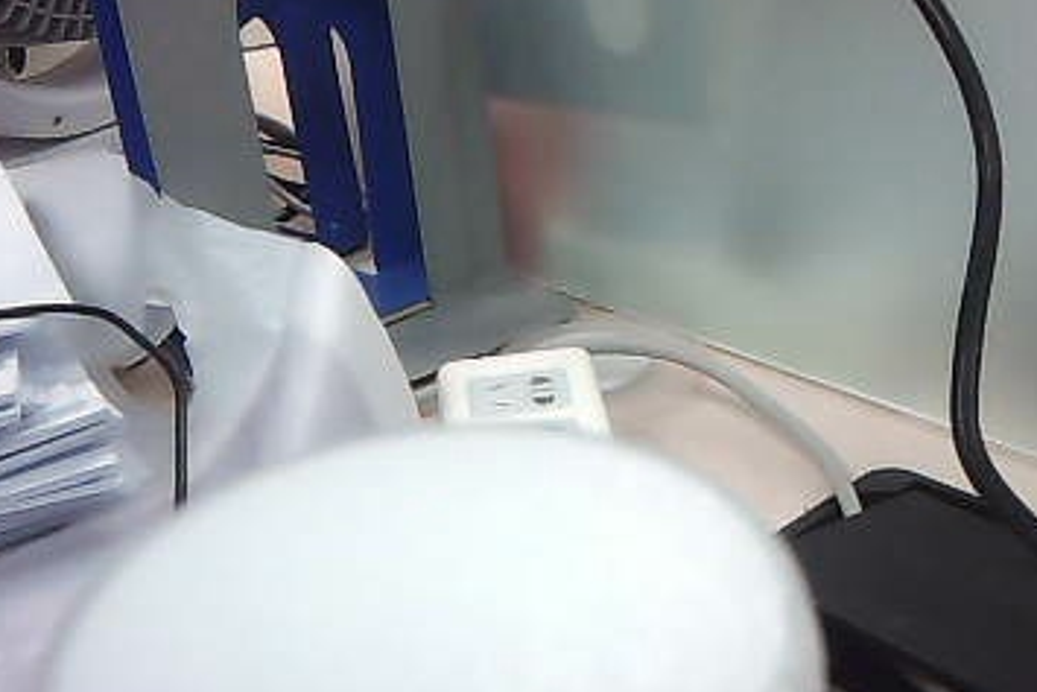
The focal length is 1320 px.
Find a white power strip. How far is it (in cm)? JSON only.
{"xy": [550, 389], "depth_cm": 44.8}
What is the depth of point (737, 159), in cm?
50.8
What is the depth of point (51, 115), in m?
0.67
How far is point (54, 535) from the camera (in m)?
0.38
